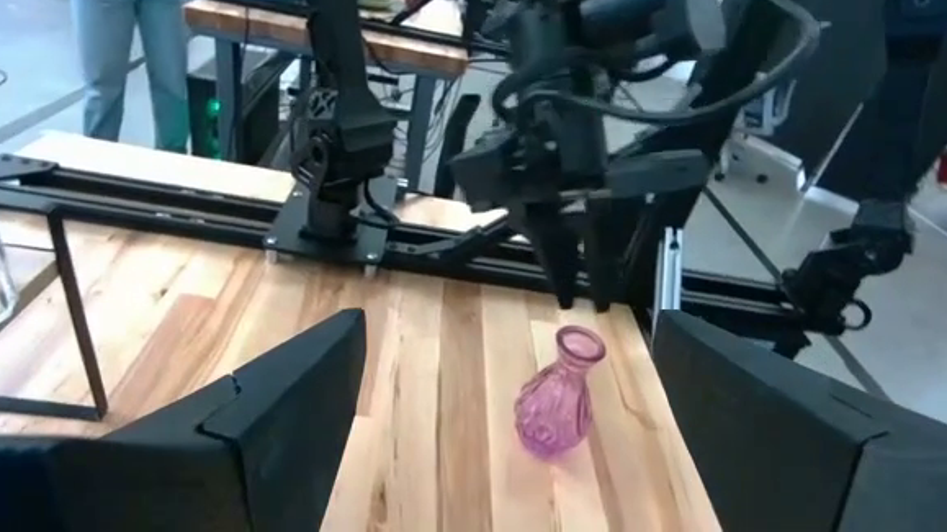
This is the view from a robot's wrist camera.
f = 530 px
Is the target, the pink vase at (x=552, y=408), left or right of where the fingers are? Right, no doubt.
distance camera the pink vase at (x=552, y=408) 40.9 cm, roughly.
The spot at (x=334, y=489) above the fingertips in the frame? No.
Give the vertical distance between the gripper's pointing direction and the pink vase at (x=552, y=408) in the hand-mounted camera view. A correction of 20.5 cm down.
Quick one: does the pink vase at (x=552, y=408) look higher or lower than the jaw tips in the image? In the image, the pink vase at (x=552, y=408) appears lower than the jaw tips.
